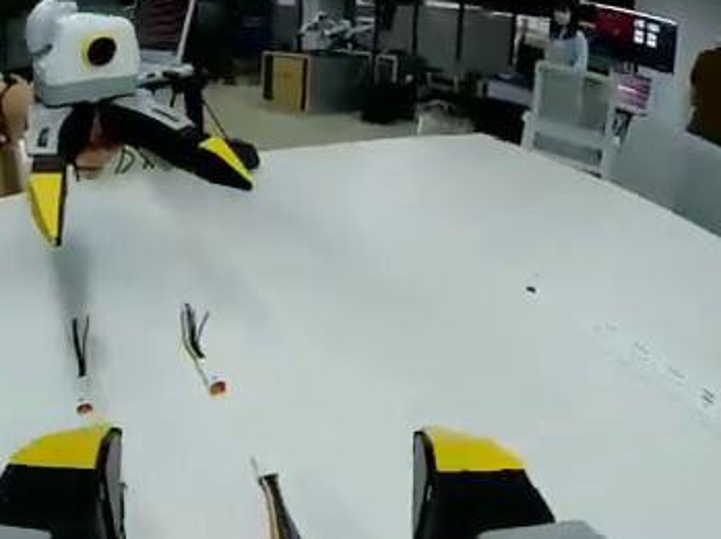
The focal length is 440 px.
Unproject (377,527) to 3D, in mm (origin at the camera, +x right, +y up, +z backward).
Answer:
(15, -127, -190)

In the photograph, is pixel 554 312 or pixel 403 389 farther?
pixel 554 312

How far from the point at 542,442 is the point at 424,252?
0.25 metres

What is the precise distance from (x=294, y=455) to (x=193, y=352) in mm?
107

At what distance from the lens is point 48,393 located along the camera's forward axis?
0.22 m

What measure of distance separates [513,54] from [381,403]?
5.35 meters

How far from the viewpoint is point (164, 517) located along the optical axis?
17.2cm

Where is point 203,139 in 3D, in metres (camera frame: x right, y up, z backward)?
(-0.110, 0.094, -0.290)

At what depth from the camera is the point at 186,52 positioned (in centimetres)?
53.5

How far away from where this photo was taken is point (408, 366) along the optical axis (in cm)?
29.8

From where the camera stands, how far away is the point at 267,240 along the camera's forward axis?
43.7 centimetres

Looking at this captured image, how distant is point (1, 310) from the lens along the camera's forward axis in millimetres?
269

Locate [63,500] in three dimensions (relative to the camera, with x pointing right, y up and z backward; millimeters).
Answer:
(-56, -49, -64)

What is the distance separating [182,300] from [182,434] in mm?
137

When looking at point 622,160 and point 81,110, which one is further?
point 622,160

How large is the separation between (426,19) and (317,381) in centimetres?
581.7

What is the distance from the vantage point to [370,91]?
483.7 cm

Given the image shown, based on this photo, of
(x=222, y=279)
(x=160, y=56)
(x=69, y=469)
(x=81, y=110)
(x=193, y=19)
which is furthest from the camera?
(x=160, y=56)

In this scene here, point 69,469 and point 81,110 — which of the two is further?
point 81,110

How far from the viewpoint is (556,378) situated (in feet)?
0.99

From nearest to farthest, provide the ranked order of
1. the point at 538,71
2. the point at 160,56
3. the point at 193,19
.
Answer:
the point at 193,19
the point at 160,56
the point at 538,71

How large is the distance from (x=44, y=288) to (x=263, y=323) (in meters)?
0.20

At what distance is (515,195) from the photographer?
66.6cm
